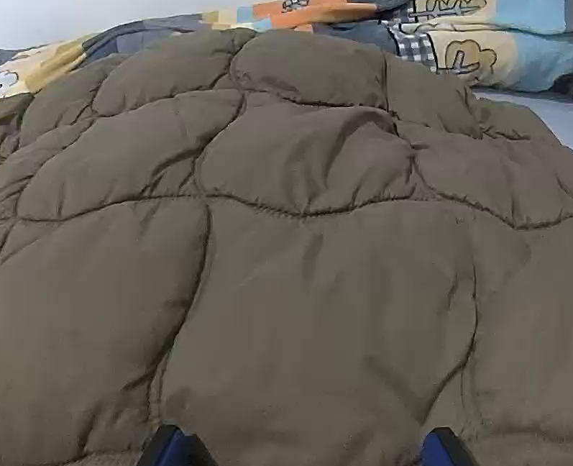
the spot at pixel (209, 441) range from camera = 111 mm.
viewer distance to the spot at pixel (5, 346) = 128 mm.
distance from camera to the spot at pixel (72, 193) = 180 mm.
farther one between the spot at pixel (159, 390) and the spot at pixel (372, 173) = The spot at pixel (372, 173).
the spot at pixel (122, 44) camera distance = 677 mm.
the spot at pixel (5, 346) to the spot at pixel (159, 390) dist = 63 mm.
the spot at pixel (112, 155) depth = 194 mm.
